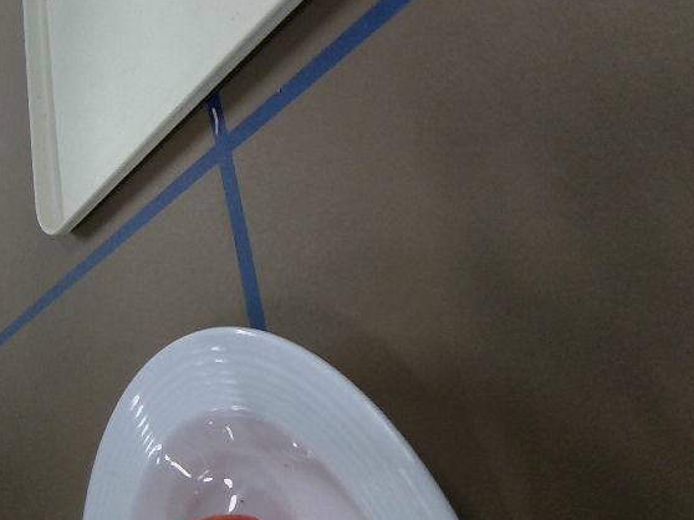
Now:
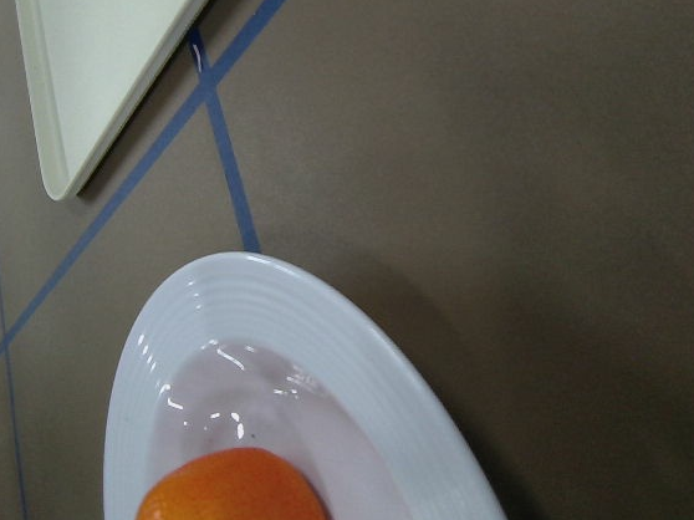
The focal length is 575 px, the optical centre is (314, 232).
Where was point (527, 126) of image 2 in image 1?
[538, 247]
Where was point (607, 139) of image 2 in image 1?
[611, 273]
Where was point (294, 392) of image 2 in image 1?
[290, 465]
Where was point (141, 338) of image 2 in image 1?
[136, 398]
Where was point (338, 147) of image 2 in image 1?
[352, 233]
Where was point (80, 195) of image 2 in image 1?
[74, 232]
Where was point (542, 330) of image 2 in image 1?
[539, 437]
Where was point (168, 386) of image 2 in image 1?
[160, 446]
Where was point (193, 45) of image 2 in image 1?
[212, 108]
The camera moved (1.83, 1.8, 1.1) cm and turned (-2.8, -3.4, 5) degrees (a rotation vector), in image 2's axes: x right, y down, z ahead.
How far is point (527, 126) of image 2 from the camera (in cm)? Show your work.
Same point in image 1: (538, 247)
Lens distortion: small
Without the rotation = (538, 247) rotated by (2.8, 3.4, -5) degrees = (578, 197)
Shift in y = 197 − 126 = 71 px
Pixels from centre = 197 − 232 = -35 px
Depth = (focal length × move down − pixels from centre × move ahead) ÷ shift = (575 × 1.8 − (-35) × 1.1) ÷ 71 = (1035 − (-38.5)) ÷ 71 = 1073.5 ÷ 71 = 15.1 cm
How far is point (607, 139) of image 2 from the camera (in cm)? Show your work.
Same point in image 1: (611, 273)
Lens distortion: small
Without the rotation = (611, 273) rotated by (2.8, 3.4, -5) degrees = (657, 217)
Shift in y = 217 − 139 = 78 px
Pixels from centre = 217 − 232 = -15 px
Depth = (focal length × move down − pixels from centre × move ahead) ÷ shift = (575 × 1.8 − (-15) × 1.1) ÷ 78 = (1035 − (-16.5)) ÷ 78 = 1051.5 ÷ 78 = 13.5 cm
